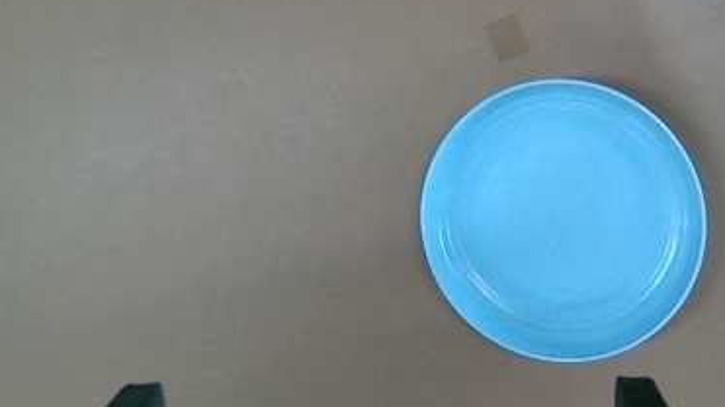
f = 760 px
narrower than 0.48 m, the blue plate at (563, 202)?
Yes
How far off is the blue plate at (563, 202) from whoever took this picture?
0.544 m
